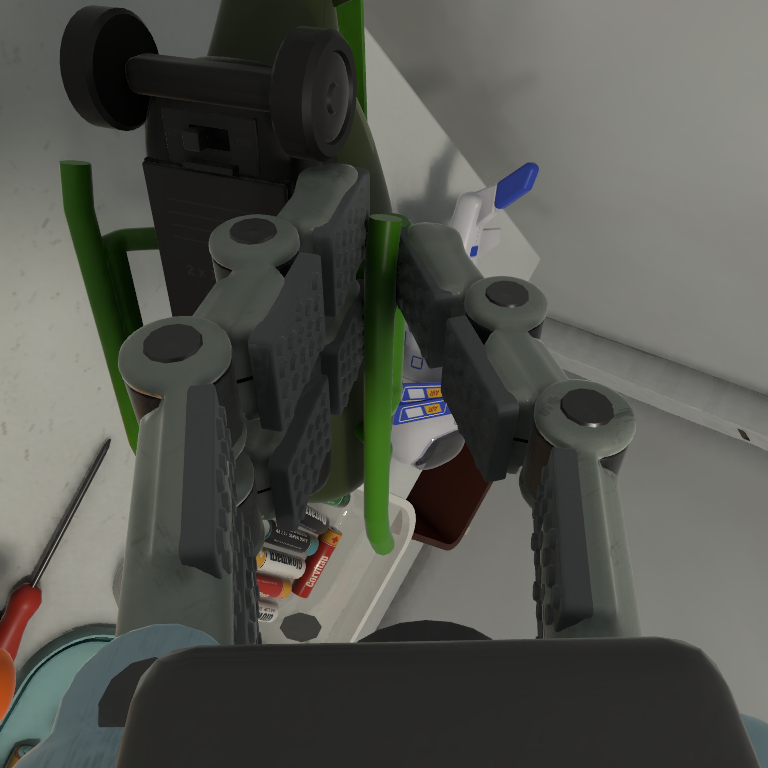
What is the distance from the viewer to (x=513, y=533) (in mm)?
1103

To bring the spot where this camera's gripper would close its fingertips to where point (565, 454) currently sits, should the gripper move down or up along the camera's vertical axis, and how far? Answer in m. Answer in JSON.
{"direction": "down", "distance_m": 0.032}

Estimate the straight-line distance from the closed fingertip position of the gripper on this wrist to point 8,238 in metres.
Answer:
0.199

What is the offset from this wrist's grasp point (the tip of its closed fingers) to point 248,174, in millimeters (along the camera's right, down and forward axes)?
(-27, -21, -3)

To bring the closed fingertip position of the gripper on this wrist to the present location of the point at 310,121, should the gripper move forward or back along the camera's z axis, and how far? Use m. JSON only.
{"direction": "back", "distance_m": 0.023}

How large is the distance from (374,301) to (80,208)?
7.4cm

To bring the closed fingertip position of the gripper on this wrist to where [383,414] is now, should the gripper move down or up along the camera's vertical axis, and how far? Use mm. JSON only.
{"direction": "down", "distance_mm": 29}

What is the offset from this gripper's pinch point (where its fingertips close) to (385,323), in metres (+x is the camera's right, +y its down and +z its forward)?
(0.001, 0.009, 0.001)

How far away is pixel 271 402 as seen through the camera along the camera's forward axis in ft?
0.333

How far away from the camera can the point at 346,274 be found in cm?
12.8

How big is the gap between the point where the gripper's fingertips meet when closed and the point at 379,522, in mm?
71

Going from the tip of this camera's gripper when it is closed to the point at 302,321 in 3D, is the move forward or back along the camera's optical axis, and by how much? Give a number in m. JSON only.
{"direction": "back", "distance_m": 0.038}

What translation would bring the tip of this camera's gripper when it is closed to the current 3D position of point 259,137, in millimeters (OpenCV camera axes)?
(-24, -27, -8)

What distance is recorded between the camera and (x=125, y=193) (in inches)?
11.69

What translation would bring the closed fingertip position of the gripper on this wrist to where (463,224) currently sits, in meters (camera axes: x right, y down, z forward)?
(0.044, -0.066, 0.236)

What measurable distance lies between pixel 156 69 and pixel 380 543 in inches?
5.04

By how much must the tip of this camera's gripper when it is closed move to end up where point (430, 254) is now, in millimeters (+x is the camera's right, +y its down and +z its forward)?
(9, -3, -11)

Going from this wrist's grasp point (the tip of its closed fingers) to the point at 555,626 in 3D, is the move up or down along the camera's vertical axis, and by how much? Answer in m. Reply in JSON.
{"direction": "down", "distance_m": 0.051}

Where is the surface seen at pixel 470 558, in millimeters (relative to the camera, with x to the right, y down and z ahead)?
(142, 287, 1129)

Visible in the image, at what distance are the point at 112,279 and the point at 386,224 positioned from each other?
8.1 centimetres
